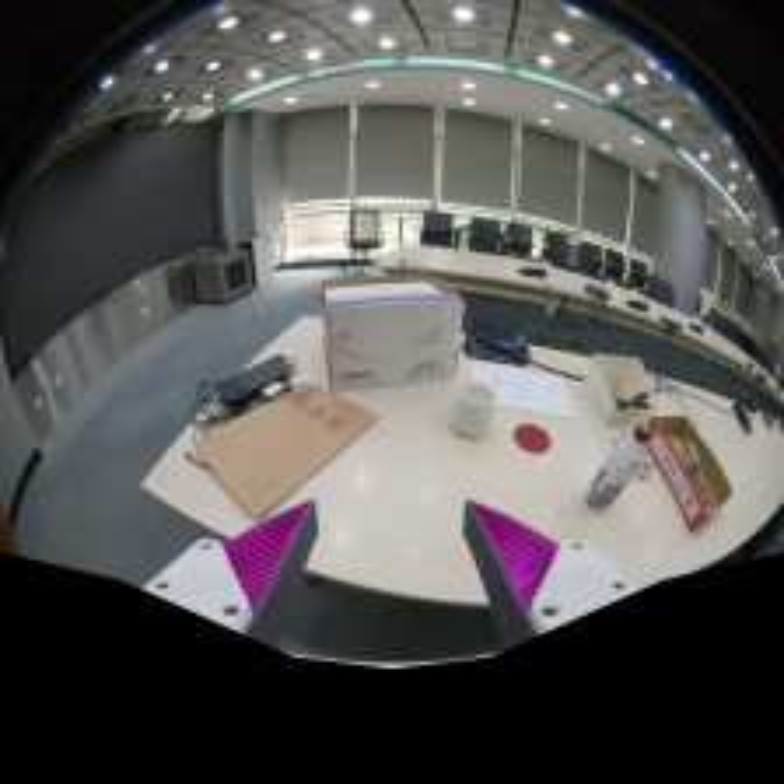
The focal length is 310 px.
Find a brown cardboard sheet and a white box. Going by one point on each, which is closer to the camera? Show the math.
Brown cardboard sheet: at (285, 446), depth ≈ 57.6 cm
White box: at (390, 334), depth ≈ 66.7 cm
Compare the depths: 57.6 < 66.7
Answer: brown cardboard sheet
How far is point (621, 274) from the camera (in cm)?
438.4
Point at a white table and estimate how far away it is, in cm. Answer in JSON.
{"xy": [404, 509], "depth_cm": 47.9}
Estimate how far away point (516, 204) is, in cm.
428.7
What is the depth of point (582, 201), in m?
4.04
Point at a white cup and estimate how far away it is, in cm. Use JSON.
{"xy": [474, 411], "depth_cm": 57.8}
